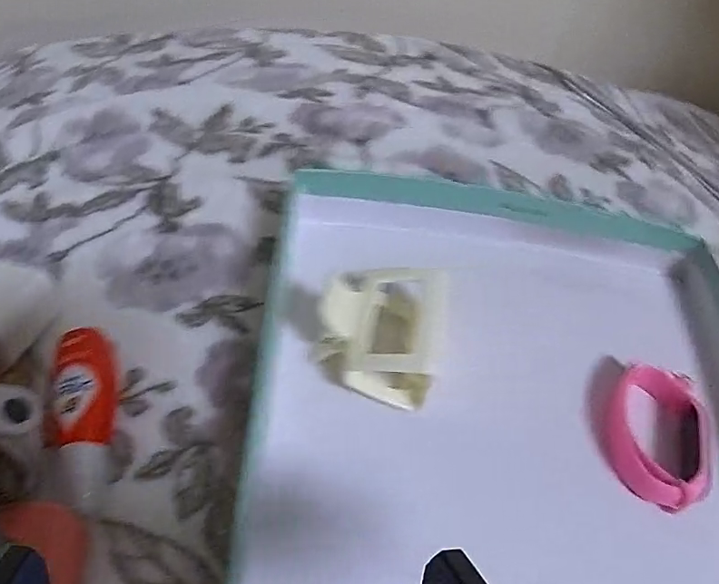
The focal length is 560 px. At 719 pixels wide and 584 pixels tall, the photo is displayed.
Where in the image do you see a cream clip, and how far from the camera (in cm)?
[389, 337], 20.6 cm

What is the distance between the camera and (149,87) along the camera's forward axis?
371 millimetres

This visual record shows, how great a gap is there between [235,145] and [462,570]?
0.921ft

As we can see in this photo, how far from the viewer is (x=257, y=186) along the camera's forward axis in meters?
0.298

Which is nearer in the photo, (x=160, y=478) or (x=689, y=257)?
(x=160, y=478)

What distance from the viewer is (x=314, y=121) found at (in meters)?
0.344

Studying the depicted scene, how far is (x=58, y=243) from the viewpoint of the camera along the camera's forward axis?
26.0 cm

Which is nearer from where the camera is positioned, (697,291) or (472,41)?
(697,291)

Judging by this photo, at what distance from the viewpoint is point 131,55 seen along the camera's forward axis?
408 mm

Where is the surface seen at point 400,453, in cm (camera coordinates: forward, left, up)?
(20.2, -1.6, -5.9)

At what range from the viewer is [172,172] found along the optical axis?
302mm

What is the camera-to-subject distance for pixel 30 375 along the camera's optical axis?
0.681 feet

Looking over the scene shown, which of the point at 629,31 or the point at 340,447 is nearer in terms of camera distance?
the point at 340,447

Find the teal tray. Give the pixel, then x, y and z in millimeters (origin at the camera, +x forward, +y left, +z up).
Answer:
(249, 487), at (157, 32, -58)

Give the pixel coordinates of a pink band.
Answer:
(657,437)

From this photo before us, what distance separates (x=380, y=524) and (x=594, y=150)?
308 millimetres

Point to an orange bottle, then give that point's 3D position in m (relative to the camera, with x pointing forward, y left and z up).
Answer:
[81, 396], at (0.184, 0.102, -0.037)

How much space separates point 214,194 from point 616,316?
0.217 m

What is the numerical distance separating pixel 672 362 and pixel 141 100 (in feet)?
1.157

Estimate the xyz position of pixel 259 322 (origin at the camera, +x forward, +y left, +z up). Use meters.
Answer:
(0.238, 0.043, -0.013)

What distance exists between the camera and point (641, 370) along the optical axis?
0.743ft
